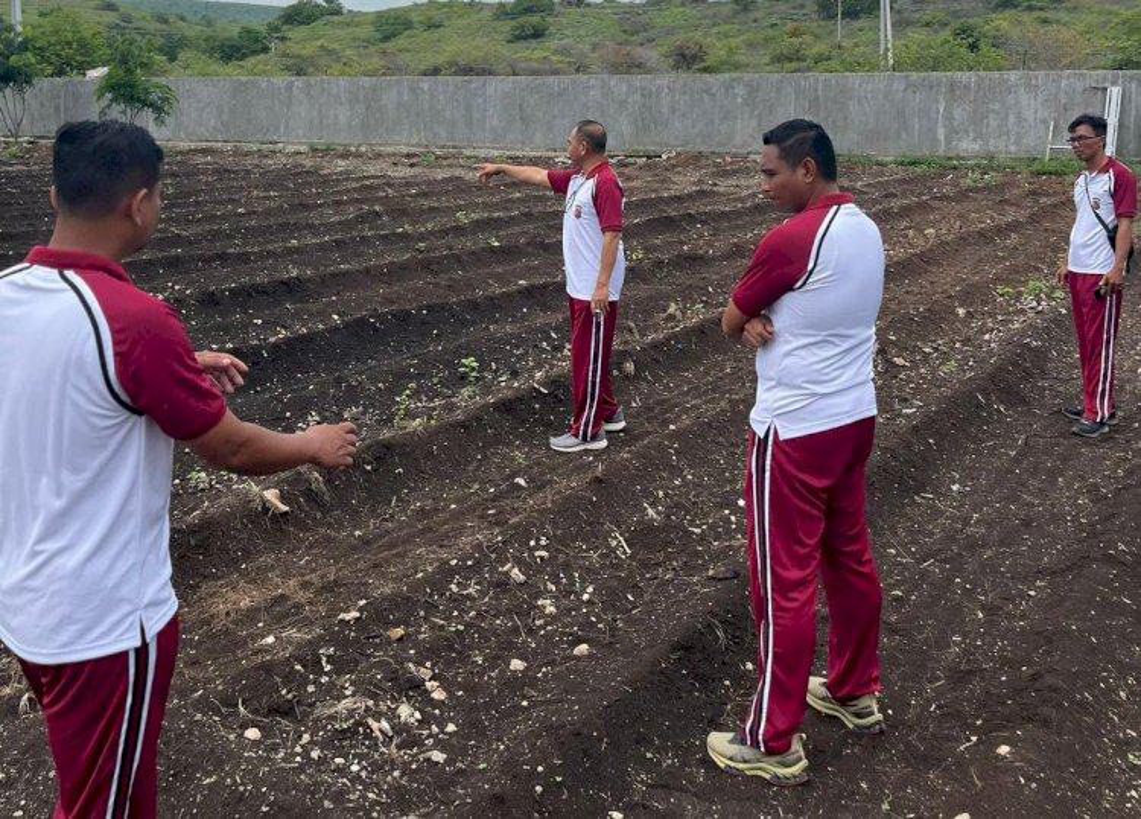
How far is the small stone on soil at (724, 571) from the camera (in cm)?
503.1
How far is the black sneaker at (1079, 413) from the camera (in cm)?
734.8
